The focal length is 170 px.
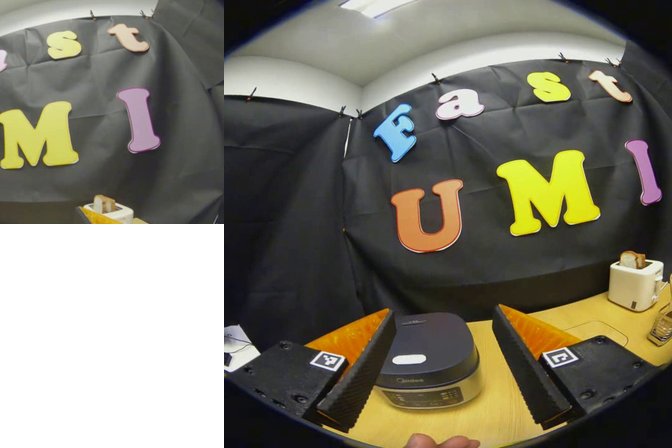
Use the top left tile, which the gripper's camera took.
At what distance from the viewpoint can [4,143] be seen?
0.632 m

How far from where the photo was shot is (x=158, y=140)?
73.3cm

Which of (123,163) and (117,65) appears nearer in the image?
(123,163)

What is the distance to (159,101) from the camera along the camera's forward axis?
0.805 metres

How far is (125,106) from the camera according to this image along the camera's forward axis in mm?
770

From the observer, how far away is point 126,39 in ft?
3.141

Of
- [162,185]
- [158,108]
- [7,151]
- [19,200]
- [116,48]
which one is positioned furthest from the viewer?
[116,48]

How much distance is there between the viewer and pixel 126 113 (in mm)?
753

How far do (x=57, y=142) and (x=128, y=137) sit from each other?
0.298 meters

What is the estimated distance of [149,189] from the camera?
68.3cm

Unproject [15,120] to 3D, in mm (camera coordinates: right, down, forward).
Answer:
(-430, 34, 684)

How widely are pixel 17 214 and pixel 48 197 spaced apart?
0.573 feet

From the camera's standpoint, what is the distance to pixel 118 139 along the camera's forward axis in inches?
27.59

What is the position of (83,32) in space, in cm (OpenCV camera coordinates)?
(-11.2, -57.3, 99.3)

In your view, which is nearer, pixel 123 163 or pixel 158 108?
pixel 123 163

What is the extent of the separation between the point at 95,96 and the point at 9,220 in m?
0.748

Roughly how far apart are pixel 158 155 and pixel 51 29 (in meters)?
1.035

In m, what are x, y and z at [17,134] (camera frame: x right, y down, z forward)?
(-0.409, 0.105, 0.655)

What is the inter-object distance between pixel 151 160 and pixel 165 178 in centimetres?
11.9

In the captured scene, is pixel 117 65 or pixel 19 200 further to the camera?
pixel 117 65

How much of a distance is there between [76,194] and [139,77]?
668 mm

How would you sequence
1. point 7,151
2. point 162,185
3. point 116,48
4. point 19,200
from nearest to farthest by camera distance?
point 19,200 → point 7,151 → point 162,185 → point 116,48

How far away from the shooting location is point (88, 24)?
1.032 metres
